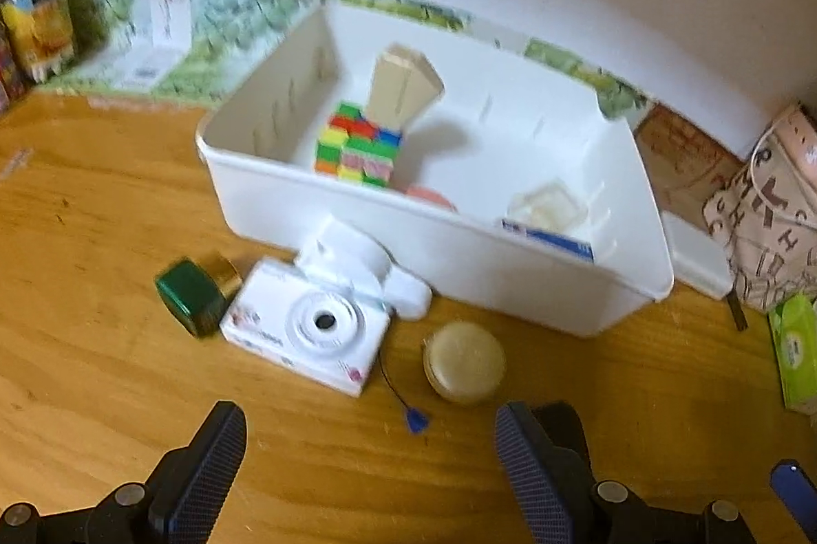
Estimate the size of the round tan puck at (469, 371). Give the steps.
Actual size ≈ 5.4 cm
Opposite edges: (443, 324), (485, 400)
Size in the image = sqrt((485 - 443)^2 + (400 - 324)^2) = 87 px
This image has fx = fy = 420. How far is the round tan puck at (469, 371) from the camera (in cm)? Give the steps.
Distance from the camera = focal length * actual size / size in the image = 420 * 5.4 / 87 = 26.1 cm
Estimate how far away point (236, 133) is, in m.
0.266
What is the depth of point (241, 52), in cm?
40.8
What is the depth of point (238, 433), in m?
0.106
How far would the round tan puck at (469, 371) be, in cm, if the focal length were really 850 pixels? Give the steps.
Distance from the camera = focal length * actual size / size in the image = 850 * 5.4 / 87 = 52.8 cm
